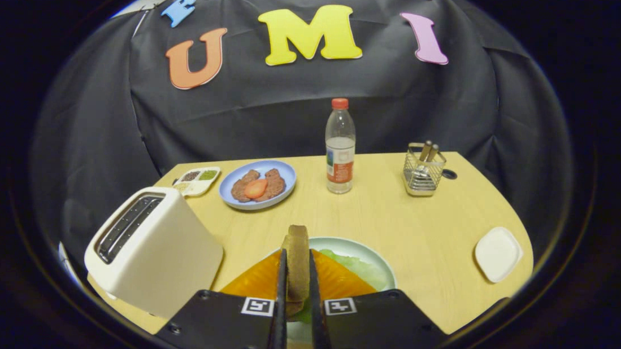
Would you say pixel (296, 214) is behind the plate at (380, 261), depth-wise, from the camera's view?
yes
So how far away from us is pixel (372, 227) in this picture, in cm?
32.0
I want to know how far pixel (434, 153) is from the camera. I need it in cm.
28.8
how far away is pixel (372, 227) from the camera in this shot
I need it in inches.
12.6
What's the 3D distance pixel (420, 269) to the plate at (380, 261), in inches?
3.2
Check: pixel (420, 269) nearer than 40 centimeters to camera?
yes
